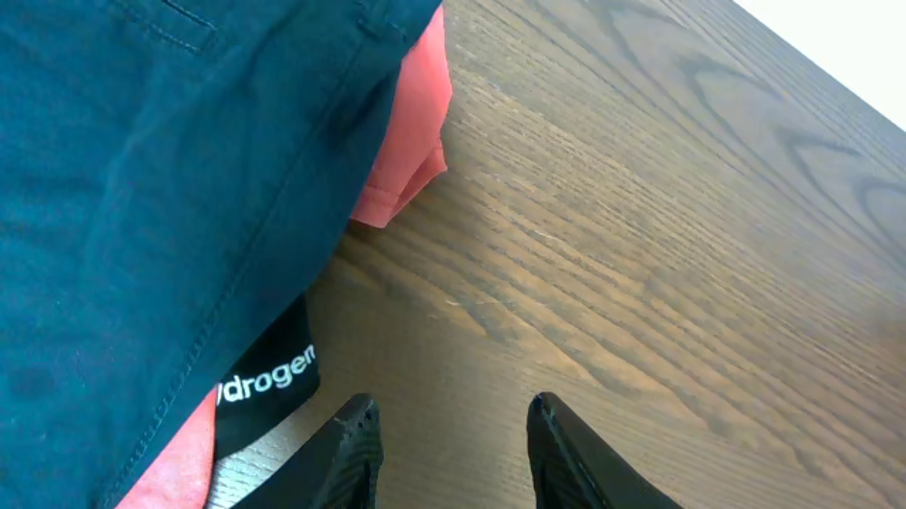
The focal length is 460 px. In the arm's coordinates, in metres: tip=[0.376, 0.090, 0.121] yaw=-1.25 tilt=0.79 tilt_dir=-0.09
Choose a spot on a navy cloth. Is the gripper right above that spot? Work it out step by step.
Navy cloth: pixel (196, 108)
Going straight down, the gripper lands at: (348, 392)
Gap right in the picture ≈ -0.072 m
Gap up in the picture ≈ 0.105 m
Picture right, in the arm's axes = (cos(yaw), sin(yaw)) = (cos(-1.25), sin(-1.25)) = (0.315, -0.949)
Picture up, in the arm's axes = (-sin(yaw), cos(yaw)) = (0.949, 0.315)
Move = gap right · picture right + gap up · picture up = -0.072 · (0.315, -0.949) + 0.105 · (0.949, 0.315) = (0.077, 0.101) m
New position = tip + move = (0.376, 0.090) + (0.077, 0.101) = (0.453, 0.191) m
Length of the move = √(0.077² + 0.101²) = 0.127 m
Lined up (within 0.02 m)? 0.127 ≥ 0.02, so no
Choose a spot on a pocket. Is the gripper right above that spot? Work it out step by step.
Pocket: pixel (174, 26)
Going straight down, the gripper lands at: (348, 392)
Gap right in the picture ≈ -0.085 m
Gap up in the picture ≈ 0.139 m
Picture right, in the arm's axes = (cos(yaw), sin(yaw)) = (cos(-1.25), sin(-1.25)) = (0.315, -0.949)
Picture up, in the arm's axes = (-sin(yaw), cos(yaw)) = (0.949, 0.315)
Move = gap right · picture right + gap up · picture up = -0.085 · (0.315, -0.949) + 0.139 · (0.949, 0.315) = (0.105, 0.124) m
New position = tip + move = (0.376, 0.090) + (0.105, 0.124) = (0.481, 0.214) m
Length of the move = √(0.105² + 0.124²) = 0.162 m
Lined up (within 0.02 m)? 0.162 ≥ 0.02, so no
